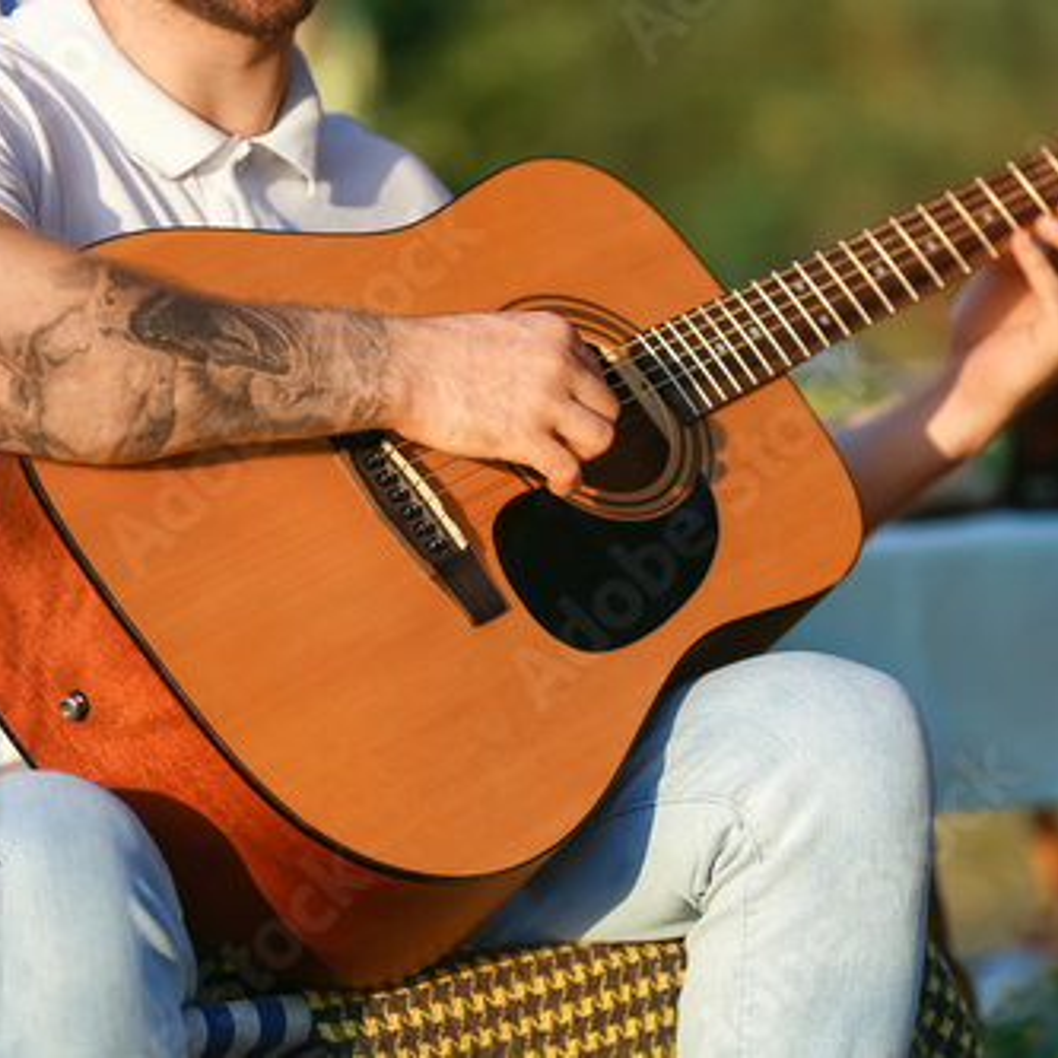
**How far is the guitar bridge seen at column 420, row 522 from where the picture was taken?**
About 208.5 centimetres.

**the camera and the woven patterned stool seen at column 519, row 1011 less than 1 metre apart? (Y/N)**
N.

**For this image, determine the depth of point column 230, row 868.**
About 198.2 centimetres.

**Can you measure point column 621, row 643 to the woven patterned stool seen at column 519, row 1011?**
About 27.6 centimetres.

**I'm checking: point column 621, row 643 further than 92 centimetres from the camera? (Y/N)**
Y.

